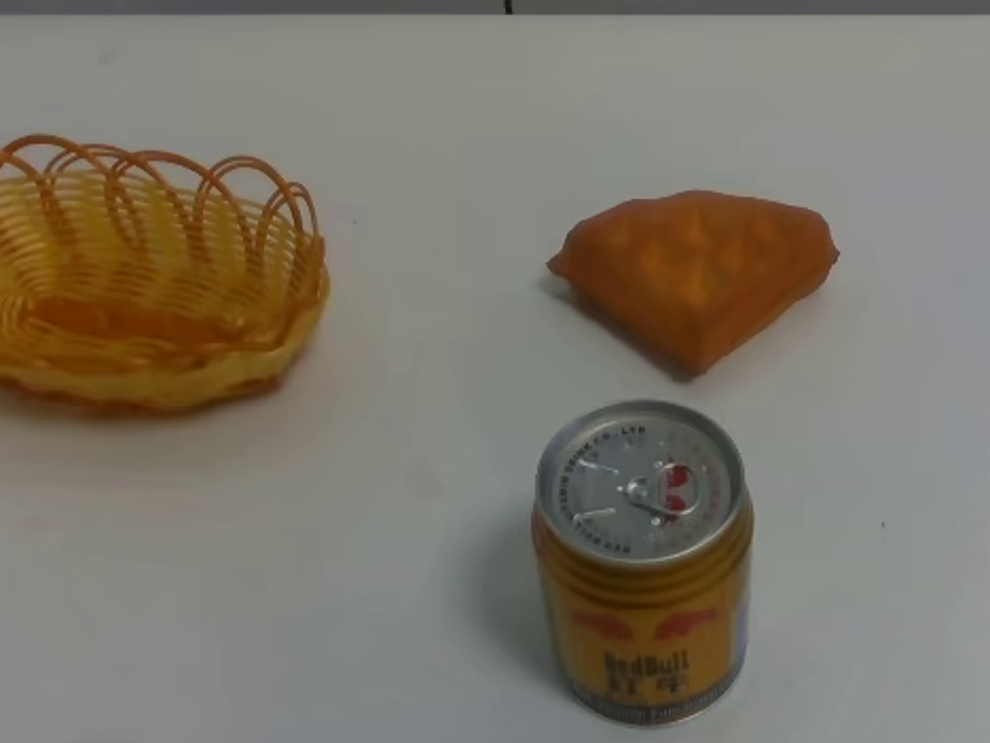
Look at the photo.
<question>real length of the gold drink can located at (642, 559)?</question>
<answer>10.2 centimetres</answer>
<question>Does the bakery located at (694, 274) fit in 16 centimetres of space side to side? True or false?</question>
<answer>true</answer>
<question>Jaw opening for the gold drink can located at (642, 559)?</question>
<answer>6.1 centimetres</answer>
<question>What is the depth value of the basket located at (155, 350)?</question>
<answer>49.8 centimetres</answer>
